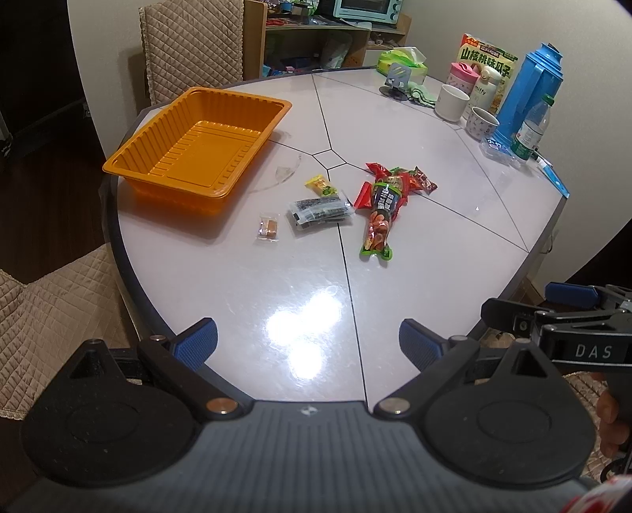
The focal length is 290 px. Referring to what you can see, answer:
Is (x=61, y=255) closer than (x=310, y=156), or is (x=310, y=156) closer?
(x=310, y=156)

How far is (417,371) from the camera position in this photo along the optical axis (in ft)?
1.017

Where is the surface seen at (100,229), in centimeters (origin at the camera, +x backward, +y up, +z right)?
(-119.5, 9.7, -103.2)

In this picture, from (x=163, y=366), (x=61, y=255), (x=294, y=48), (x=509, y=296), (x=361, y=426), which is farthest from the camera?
(x=294, y=48)

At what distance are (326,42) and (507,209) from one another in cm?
140.5

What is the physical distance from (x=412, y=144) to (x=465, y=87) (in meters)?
0.358

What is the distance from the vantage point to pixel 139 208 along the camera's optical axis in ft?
1.284

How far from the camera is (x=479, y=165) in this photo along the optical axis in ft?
1.947

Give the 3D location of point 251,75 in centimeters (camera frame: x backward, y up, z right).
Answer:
(-111.9, 76.4, -25.1)

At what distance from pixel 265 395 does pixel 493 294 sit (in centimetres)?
35.7

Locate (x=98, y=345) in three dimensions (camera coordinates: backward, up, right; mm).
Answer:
(-77, -32, -71)

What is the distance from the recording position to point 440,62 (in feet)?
4.012

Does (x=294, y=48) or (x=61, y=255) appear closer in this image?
(x=61, y=255)

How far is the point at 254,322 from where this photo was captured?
1.059 ft

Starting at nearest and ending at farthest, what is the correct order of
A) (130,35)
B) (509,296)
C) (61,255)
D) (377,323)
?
(377,323) < (509,296) < (130,35) < (61,255)

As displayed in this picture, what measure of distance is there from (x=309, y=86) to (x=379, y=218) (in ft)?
1.615

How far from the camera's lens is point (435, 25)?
1.101m

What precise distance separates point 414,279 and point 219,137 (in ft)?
1.371

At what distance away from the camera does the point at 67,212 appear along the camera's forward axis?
1221 mm

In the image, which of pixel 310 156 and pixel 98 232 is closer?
pixel 310 156

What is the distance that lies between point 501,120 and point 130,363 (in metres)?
0.941

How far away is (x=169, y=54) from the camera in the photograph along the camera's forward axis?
894 millimetres

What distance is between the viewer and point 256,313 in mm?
329
